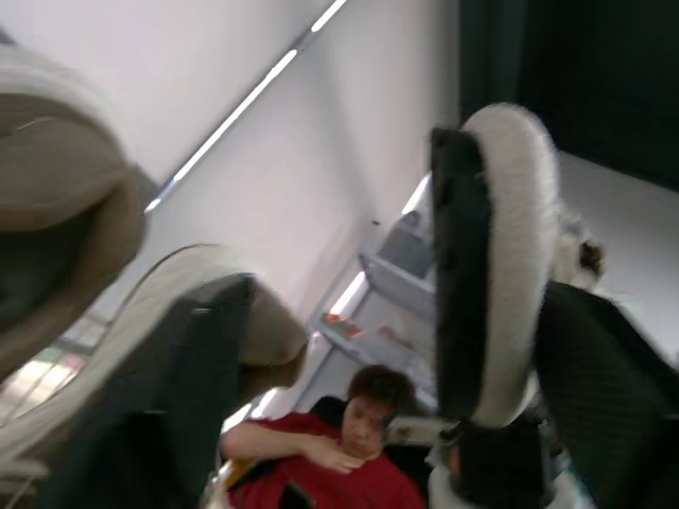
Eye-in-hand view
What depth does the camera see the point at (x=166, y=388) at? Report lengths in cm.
About 6.3 cm.

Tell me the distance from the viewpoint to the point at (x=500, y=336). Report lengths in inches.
About 3.5 in.

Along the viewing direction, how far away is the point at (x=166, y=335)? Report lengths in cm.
About 7.2 cm.

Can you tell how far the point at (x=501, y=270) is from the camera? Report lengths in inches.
About 3.4 in.

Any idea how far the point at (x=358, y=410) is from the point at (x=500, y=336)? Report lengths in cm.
About 99.7 cm.

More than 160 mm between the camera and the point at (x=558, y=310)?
Nope.

